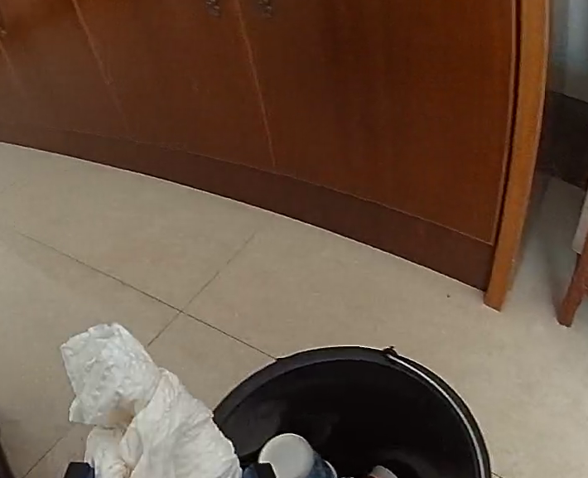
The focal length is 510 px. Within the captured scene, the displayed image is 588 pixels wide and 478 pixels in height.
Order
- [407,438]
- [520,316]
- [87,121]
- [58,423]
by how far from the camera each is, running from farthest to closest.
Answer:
[87,121] > [520,316] > [58,423] > [407,438]

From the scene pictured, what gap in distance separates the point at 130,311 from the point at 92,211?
1.139 feet

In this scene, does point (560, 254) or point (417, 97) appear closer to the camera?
point (417, 97)

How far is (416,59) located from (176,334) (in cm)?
53.7

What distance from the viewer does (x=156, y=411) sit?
105 mm

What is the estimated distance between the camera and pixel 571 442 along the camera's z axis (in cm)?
57.4

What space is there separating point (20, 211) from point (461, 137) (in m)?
1.012

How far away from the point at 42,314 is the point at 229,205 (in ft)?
1.368

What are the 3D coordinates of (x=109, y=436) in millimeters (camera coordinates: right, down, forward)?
(-42, 45, 105)

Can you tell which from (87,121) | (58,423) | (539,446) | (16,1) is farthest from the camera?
(87,121)

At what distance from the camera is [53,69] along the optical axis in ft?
3.341

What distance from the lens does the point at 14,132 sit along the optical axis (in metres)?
1.370

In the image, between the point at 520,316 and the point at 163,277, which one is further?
the point at 163,277

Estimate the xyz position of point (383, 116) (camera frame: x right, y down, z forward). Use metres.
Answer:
(0.126, -0.169, 0.681)

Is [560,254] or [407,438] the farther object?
[560,254]

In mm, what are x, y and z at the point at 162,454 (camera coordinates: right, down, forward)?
(-27, 46, 100)

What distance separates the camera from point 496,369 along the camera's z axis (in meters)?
0.670

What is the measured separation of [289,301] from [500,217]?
1.154 feet

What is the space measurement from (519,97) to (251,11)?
37.3 centimetres

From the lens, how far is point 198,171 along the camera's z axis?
101.0 cm

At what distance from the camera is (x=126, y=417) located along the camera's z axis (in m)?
0.107

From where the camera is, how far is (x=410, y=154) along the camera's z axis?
27.38 inches

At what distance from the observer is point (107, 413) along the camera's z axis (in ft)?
0.347
